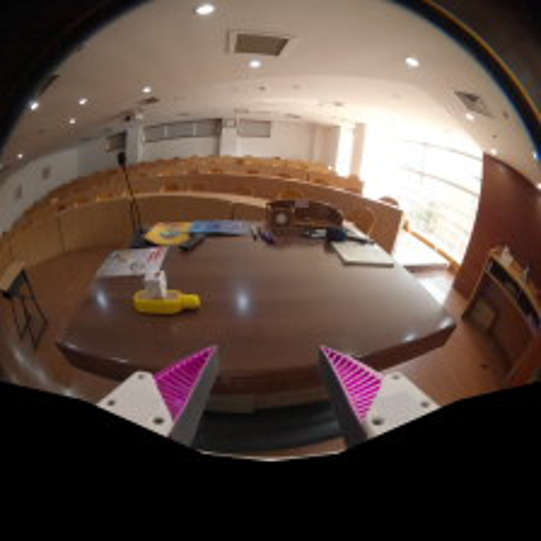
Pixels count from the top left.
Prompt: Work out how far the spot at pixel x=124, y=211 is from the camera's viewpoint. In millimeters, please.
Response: Estimated at 2510mm.

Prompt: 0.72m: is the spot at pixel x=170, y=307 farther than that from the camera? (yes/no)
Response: No

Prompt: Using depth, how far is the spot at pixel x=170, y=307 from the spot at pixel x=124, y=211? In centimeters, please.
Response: It comes to 298.1cm.

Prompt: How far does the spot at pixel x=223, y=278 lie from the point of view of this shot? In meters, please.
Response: Depth: 0.639m.

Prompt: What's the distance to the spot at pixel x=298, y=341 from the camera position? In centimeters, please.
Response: 44.7cm or so.

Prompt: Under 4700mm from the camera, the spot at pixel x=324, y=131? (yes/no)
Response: No

